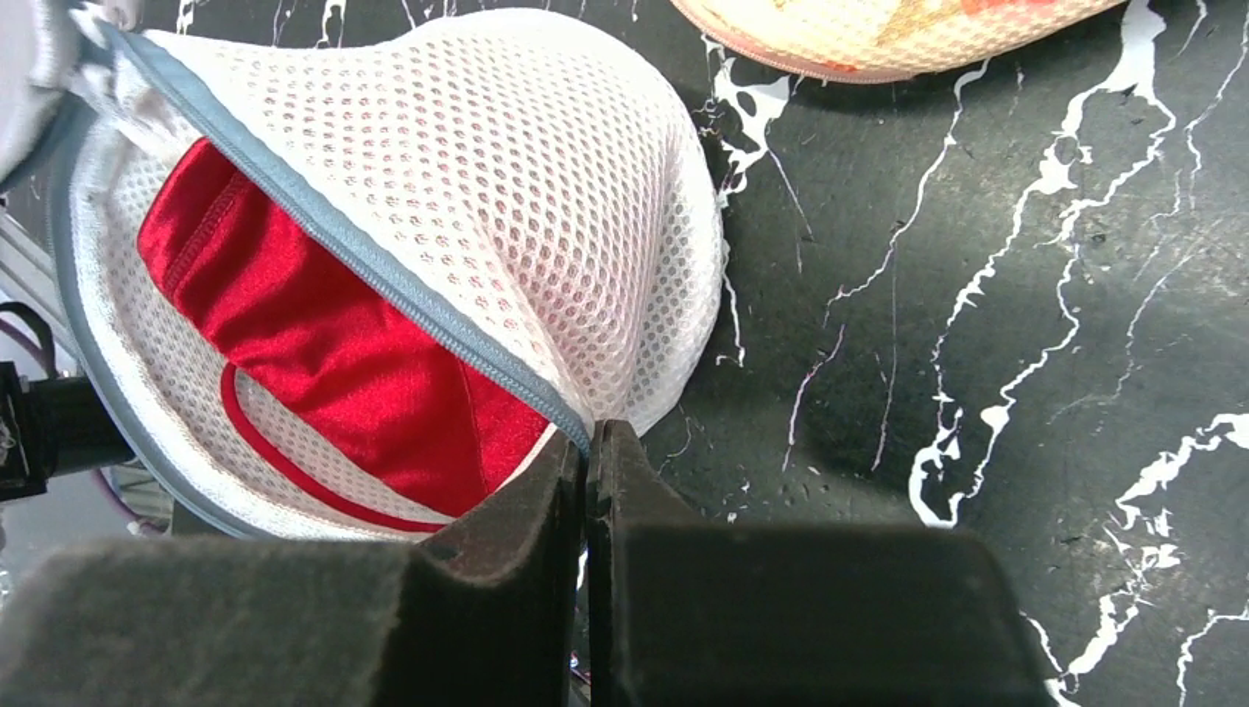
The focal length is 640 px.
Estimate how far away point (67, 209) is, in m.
0.176
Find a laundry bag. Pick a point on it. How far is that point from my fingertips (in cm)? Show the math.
Where the fingertips would meet: at (589, 433), depth ≈ 14.9 cm
Laundry bag: at (388, 242), depth ≈ 11.7 cm
Ahead = object depth - fingertip depth = 11.7 - 14.9 = -3.2 cm
Right of the fingertips ≈ -3.5 cm
Down from the fingertips ≈ -3.9 cm
Straight-line distance = sqrt(ahead^2 + right^2 + down^2) = sqrt((-3.2)^2 + (-3.5)^2 + (-3.9)^2) = 6.1 cm
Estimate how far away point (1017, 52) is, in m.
0.174
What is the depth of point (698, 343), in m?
0.197
